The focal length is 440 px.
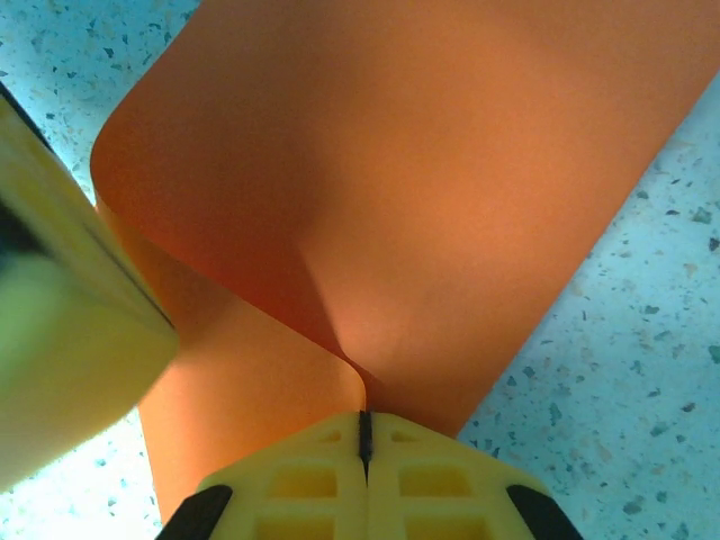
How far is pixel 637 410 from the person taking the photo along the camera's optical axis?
0.086 metres

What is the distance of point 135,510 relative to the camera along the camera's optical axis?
0.346ft

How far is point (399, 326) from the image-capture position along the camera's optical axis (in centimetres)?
9.2

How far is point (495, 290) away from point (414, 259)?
1.7 centimetres

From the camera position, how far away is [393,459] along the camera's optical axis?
0.229 feet

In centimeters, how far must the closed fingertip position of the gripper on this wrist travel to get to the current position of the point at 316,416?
1.2

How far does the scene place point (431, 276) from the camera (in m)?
0.090

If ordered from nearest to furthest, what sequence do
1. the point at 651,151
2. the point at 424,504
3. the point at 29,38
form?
the point at 424,504
the point at 651,151
the point at 29,38

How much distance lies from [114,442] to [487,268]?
0.097m

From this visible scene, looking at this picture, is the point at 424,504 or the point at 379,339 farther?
the point at 379,339

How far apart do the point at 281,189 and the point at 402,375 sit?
4.7cm

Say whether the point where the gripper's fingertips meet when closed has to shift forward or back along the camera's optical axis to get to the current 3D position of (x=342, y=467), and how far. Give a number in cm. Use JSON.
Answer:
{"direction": "back", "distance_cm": 2.5}

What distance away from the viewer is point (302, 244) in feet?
0.308

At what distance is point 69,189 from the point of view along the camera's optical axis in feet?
0.199

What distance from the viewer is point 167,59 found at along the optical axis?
9.7 cm

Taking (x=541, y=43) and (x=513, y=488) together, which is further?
(x=541, y=43)

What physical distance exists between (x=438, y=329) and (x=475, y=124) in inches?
1.65

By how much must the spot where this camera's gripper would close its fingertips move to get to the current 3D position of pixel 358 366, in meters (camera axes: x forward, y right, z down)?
(0.000, -0.002, -0.015)

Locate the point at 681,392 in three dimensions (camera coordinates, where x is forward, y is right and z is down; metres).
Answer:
(0.085, 0.062, 0.023)

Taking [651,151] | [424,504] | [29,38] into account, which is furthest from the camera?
[29,38]

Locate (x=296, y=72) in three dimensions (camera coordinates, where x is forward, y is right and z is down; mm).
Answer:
(93, -14, -43)

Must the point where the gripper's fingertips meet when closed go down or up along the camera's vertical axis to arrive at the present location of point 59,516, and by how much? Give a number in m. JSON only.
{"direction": "down", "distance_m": 0.026}

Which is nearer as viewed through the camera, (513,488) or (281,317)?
(513,488)

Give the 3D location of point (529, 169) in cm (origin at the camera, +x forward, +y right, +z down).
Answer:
(8.7, 3.3, -2.1)

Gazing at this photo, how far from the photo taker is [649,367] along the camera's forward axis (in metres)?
0.086

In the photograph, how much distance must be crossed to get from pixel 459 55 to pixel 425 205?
1.20 inches
